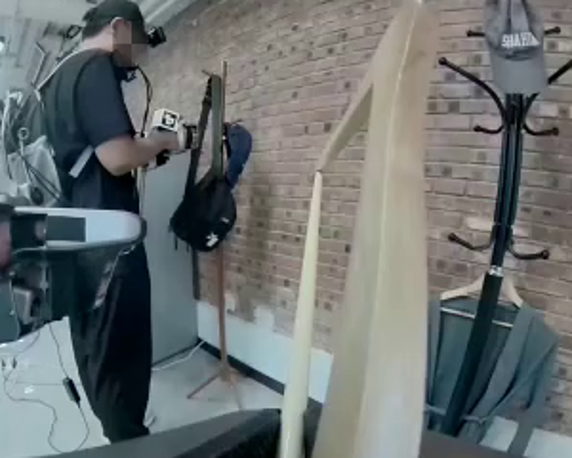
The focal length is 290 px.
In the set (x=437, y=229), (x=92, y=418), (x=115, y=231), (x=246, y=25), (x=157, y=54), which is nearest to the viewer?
(x=115, y=231)

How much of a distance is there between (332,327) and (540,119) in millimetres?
1221

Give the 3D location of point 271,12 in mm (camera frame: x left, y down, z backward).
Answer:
(86, -1197, -1422)

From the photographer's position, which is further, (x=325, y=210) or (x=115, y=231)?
(x=325, y=210)

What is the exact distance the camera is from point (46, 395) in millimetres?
1244

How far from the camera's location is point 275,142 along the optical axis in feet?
4.854

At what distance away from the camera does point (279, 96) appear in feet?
4.720

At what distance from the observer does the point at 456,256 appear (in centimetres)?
98.0

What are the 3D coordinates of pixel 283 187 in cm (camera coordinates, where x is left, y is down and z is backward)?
(1.5, -21.0, -147.2)

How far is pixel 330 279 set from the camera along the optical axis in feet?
4.373

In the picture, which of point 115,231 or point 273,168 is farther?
point 273,168

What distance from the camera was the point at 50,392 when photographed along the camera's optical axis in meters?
1.283

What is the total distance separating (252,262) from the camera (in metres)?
1.649

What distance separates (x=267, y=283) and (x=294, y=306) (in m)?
0.210

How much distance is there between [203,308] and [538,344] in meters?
1.918

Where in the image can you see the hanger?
[384,279]

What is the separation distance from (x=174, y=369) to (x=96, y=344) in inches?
39.23

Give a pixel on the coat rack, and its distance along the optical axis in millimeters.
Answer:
[511, 201], 630 millimeters

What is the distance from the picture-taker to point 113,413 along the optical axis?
0.848 m
